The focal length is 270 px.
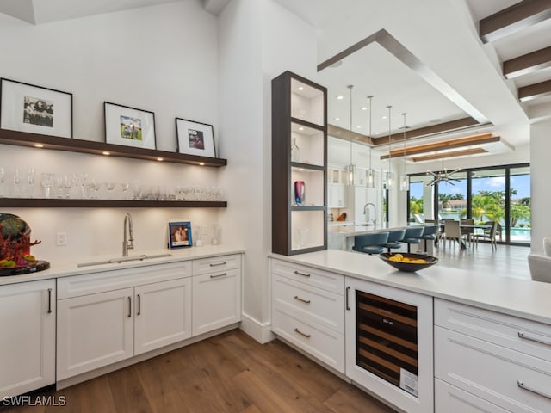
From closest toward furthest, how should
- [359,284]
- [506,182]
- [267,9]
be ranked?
1. [359,284]
2. [267,9]
3. [506,182]

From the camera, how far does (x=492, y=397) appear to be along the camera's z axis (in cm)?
124

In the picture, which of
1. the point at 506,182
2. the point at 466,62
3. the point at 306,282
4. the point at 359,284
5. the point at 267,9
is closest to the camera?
the point at 359,284

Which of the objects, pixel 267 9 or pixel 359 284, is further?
pixel 267 9

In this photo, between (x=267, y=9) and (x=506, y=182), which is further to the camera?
(x=506, y=182)

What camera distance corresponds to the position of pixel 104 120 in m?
2.48

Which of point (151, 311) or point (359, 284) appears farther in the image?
point (151, 311)

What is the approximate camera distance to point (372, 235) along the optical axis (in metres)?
4.10

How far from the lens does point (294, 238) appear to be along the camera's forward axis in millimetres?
2732

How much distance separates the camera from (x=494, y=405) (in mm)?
1226

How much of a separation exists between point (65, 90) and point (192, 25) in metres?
1.61

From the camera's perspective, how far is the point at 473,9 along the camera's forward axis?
8.91 feet

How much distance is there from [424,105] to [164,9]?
16.0 ft

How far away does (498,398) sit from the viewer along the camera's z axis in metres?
1.22

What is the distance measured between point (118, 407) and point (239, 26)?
11.5 feet

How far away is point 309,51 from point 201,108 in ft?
4.55

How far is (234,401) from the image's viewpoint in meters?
1.78

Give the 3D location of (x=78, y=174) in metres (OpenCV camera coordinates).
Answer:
(-1.76, -0.29, 2.37)

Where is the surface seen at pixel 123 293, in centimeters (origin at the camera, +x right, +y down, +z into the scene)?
(-118, 68, 206)

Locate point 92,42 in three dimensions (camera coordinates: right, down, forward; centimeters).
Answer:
(-169, -151, 245)

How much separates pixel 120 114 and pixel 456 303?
302cm

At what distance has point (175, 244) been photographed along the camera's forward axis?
112 inches

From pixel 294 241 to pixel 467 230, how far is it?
24.6ft
